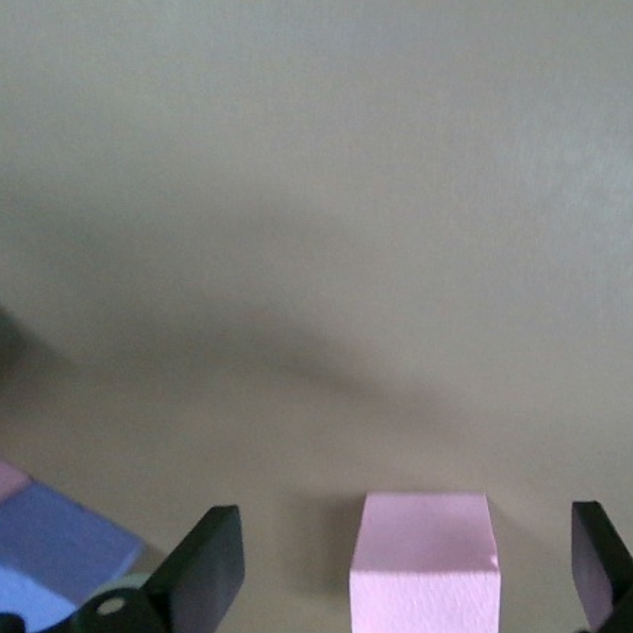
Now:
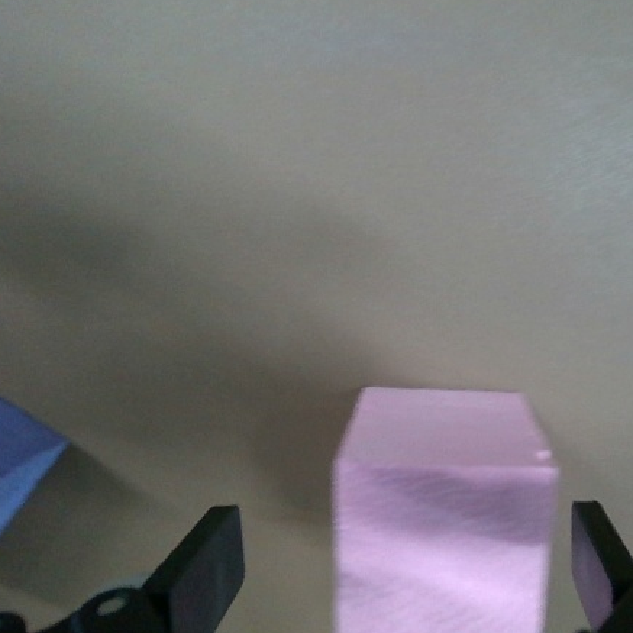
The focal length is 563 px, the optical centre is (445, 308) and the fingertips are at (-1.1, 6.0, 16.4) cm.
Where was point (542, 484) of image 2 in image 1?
[495, 586]
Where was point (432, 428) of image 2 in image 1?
[418, 537]
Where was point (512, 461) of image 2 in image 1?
[475, 567]
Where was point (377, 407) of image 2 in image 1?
[378, 515]
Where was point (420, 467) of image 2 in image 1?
[410, 577]
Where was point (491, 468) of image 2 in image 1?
[461, 575]
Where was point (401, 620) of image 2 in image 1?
out of view
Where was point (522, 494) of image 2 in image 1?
[481, 594]
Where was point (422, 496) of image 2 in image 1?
[412, 602]
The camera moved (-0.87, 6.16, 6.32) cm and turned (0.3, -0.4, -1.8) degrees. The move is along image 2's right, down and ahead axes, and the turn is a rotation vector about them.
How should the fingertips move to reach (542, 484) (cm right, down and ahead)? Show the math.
Same point in image 1: (495, 586)
Lens distortion: small
Corrected for the turn = (495, 586) rotated by (-0.3, 0.4, 1.8) degrees = (490, 591)
Parallax in y = 591 − 484 = 107 px
Pixels from centre = 591 − 308 = 283 px
Depth = (focal length × move down − pixels from centre × move ahead) ÷ parallax = (563 × 6.16 − 283 × 6.32) ÷ 107 = (3468.08 − 1788.56) ÷ 107 = 1679.52 ÷ 107 = 15.7 cm
Right of the camera = (x − centre x) × depth ÷ focal length = (542 − 445) × 15.7 ÷ 563 = 2.7 cm
Down from the camera = (y − centre y) × depth ÷ focal length = (484 − 308) × 15.7 ÷ 563 = 4.9 cm
From the fingertips = (right, down, depth) − fingertips = (2.7, 4.9, 15.7) − (-1.1, 6.0, 16.4) = (3.8, -1.1, -0.7) cm
Between the fingers? maybe
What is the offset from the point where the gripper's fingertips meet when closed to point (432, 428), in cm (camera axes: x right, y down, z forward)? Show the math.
Same point in image 1: (418, 537)
Lens distortion: small
Corrected for the turn = (418, 537) rotated by (-0.3, 0.4, 1.8) degrees = (415, 539)
Parallax in y = 539 − 428 = 111 px
Pixels from centre = 539 − 308 = 231 px
Depth = (focal length × move down − pixels from centre × move ahead) ÷ parallax = (563 × 6.16 − 231 × 6.32) ÷ 111 = (3468.08 − 1459.92) ÷ 111 = 2008.16 ÷ 111 = 18.1 cm
Right of the camera = (x − centre x) × depth ÷ focal length = (432 − 445) × 18.1 ÷ 563 = -0.4 cm
Down from the camera = (y − centre y) × depth ÷ focal length = (428 − 308) × 18.1 ÷ 563 = 3.9 cm
From the fingertips = (right, down, depth) − fingertips = (-0.4, 3.9, 18.1) − (-1.1, 6.0, 16.4) = (0.7, -2.1, 1.7) cm
Between the fingers? no
